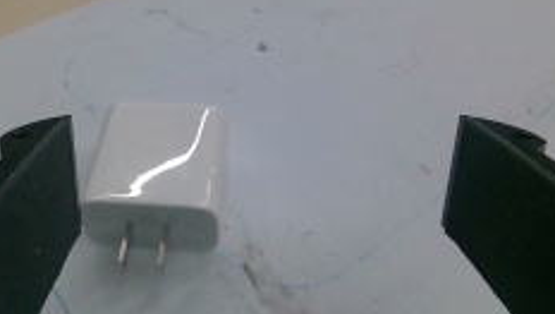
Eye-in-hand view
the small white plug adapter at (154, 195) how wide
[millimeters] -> 46 mm
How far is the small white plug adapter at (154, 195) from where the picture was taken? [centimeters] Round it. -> 17 cm
